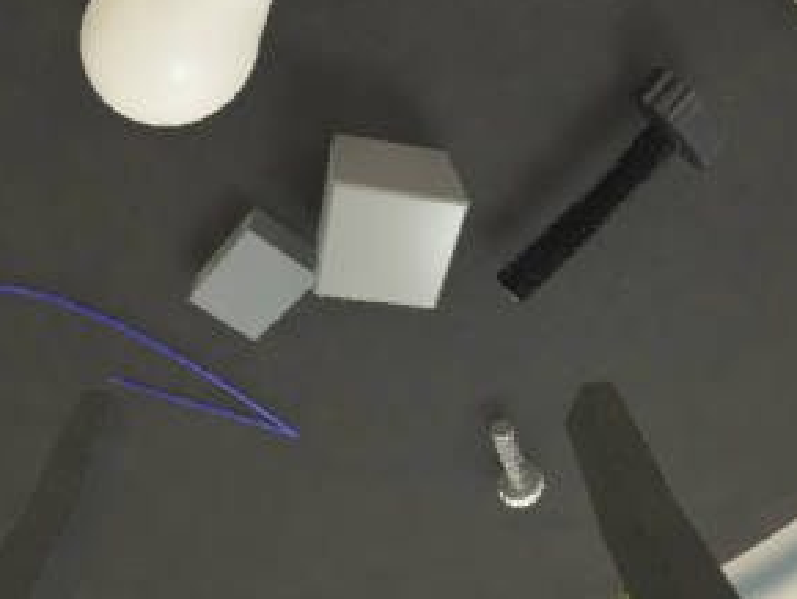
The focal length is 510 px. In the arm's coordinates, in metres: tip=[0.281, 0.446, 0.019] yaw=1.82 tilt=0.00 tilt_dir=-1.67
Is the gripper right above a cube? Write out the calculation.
Cube: pixel (388, 221)
Going straight down, the gripper lands at: (345, 234)
Error right in the picture ~ 0.012 m
Error up in the picture ~ 0.004 m
Picture right, in the arm's axes = (cos(yaw), sin(yaw)) = (cos(1.82), sin(1.82)) = (-0.247, 0.969)
Picture up, in the arm's axes = (-sin(yaw), cos(yaw)) = (-0.969, -0.247)
Move = error right * picture right + error up * picture up = 0.012 * (-0.247, 0.969) + 0.004 * (-0.969, -0.247) = (-0.007, 0.011) m
Target = tip + move = (0.281, 0.446) + (-0.007, 0.011) = (0.274, 0.457) m
Length of the move = sqrt((-0.007)**2 + 0.011**2) = 0.013 m
Lined up (within 0.02 m)? 0.013 < 0.02, so yes
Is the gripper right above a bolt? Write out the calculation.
Bolt: pixel (622, 177)
Going straight down, the gripper lands at: (345, 234)
Error right in the picture ~ 0.097 m
Error up in the picture ~ 0.011 m
Picture right, in the arm's axes = (cos(yaw), sin(yaw)) = (cos(1.82), sin(1.82)) = (-0.247, 0.969)
Picture up, in the arm's axes = (-sin(yaw), cos(yaw)) = (-0.969, -0.247)
Move = error right * picture right + error up * picture up = 0.097 * (-0.247, 0.969) + 0.011 * (-0.969, -0.247) = (-0.035, 0.091) m
Target = tip + move = (0.281, 0.446) + (-0.035, 0.091) = (0.246, 0.537) m
Length of the move = sqrt((-0.035)**2 + 0.091**2) = 0.097 m
Lined up (within 0.02 m)? 0.097 >= 0.02, so no
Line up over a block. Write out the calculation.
Block: pixel (256, 276)
Going straight down, the gripper lands at: (345, 234)
Error right in the picture ~ -0.034 m
Error up in the picture ~ -0.033 m
Picture right, in the arm's axes = (cos(yaw), sin(yaw)) = (cos(1.82), sin(1.82)) = (-0.247, 0.969)
Picture up, in the arm's axes = (-sin(yaw), cos(yaw)) = (-0.969, -0.247)
Move = error right * picture right + error up * picture up = -0.034 * (-0.247, 0.969) + (-0.033) * (-0.969, -0.247) = (0.040, -0.025) m
Target = tip + move = (0.281, 0.446) + (0.040, -0.025) = (0.321, 0.421) m
Length of the move = sqrt(0.040**2 + (-0.025)**2) = 0.047 m
Lined up to begin with (within 0.02 m)? 0.047 >= 0.02, so no
